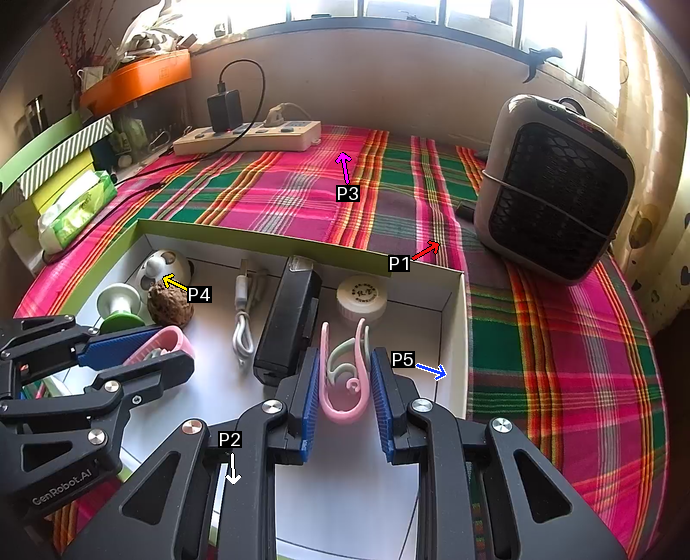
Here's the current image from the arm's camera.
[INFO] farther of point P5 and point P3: point P3
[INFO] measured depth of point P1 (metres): 0.197
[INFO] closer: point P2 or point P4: point P2
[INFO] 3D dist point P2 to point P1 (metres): 0.198
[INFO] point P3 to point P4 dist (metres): 0.261
